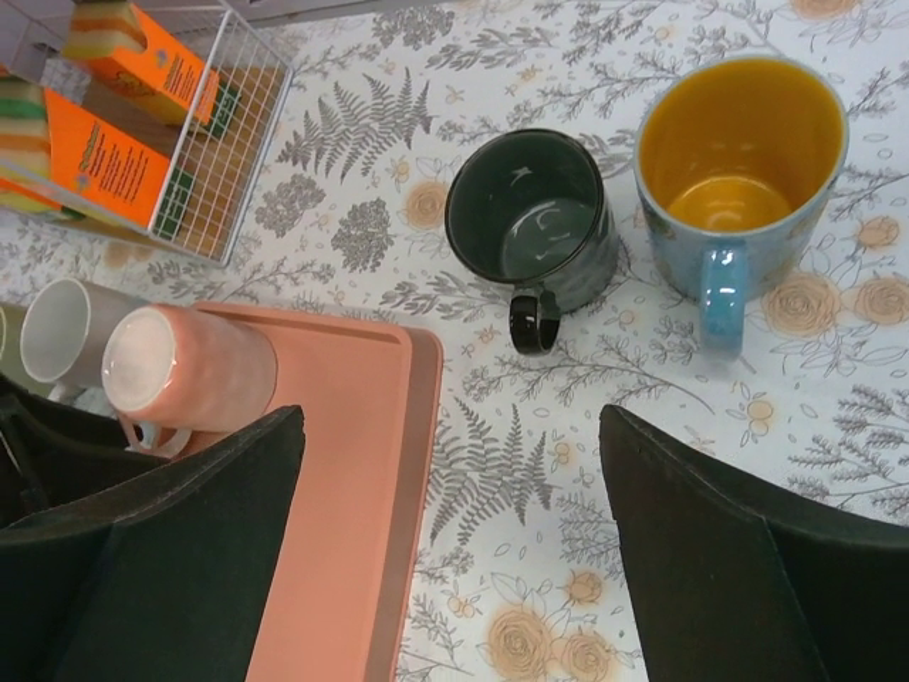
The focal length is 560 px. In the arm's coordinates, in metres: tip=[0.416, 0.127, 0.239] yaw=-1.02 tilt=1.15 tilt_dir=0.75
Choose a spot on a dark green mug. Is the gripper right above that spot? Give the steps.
Dark green mug: at (533, 212)
Spot straight below the gripper: (596, 456)
Offset right in the picture ≈ -0.030 m
Offset up in the picture ≈ 0.163 m
Picture right, in the arm's axes = (cos(yaw), sin(yaw)) = (cos(-1.02), sin(-1.02)) = (0.523, -0.852)
Picture up, in the arm's axes = (-sin(yaw), cos(yaw)) = (0.852, 0.523)
Move = offset right × picture right + offset up × picture up = -0.030 × (0.523, -0.852) + 0.163 × (0.852, 0.523) = (0.123, 0.111) m
New position = tip + move = (0.416, 0.127) + (0.123, 0.111) = (0.539, 0.238) m
Distance to move = √(0.123² + 0.111²) = 0.166 m
Lined up (within 0.02 m)? 0.166 ≥ 0.02, so no
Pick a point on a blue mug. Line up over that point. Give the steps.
Blue mug: at (737, 158)
Spot straight below the gripper: (596, 456)
Offset right in the picture ≈ 0.096 m
Offset up in the picture ≈ 0.163 m
Picture right, in the arm's axes = (cos(yaw), sin(yaw)) = (cos(-1.02), sin(-1.02)) = (0.523, -0.852)
Picture up, in the arm's axes = (-sin(yaw), cos(yaw)) = (0.852, 0.523)
Move = offset right × picture right + offset up × picture up = 0.096 × (0.523, -0.852) + 0.163 × (0.852, 0.523) = (0.189, 0.003) m
New position = tip + move = (0.416, 0.127) + (0.189, 0.003) = (0.605, 0.130) m
Distance to move = √(0.189² + 0.003²) = 0.189 m
Already lined up (within 0.02 m)? 0.189 ≥ 0.02, so no
